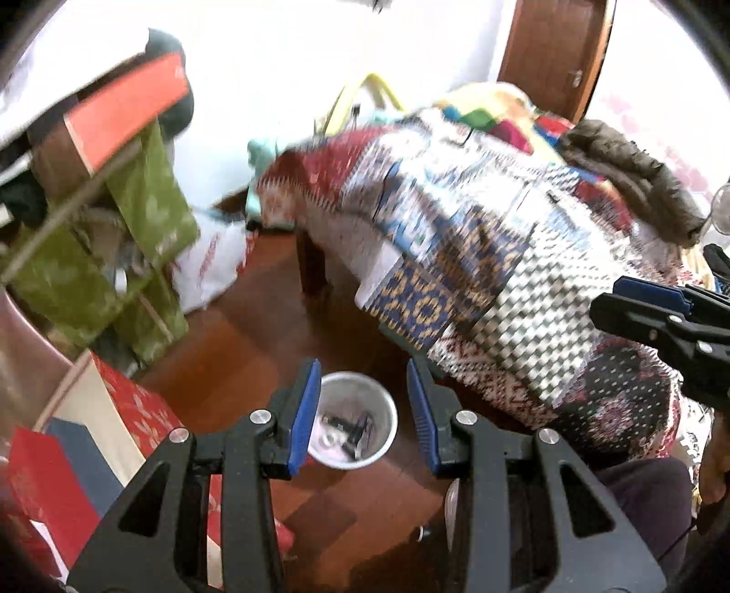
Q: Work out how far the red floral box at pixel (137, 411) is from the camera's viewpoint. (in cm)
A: Maybe 36.5 centimeters.
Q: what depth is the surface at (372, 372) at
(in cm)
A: The surface at (372, 372) sits about 73.0 centimeters away.
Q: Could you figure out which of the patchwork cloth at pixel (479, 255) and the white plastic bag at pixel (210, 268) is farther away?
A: the white plastic bag
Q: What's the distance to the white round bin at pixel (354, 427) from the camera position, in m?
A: Approximately 0.612 meters.
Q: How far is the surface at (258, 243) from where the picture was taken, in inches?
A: 38.1 inches, roughly.
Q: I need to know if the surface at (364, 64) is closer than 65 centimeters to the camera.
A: no
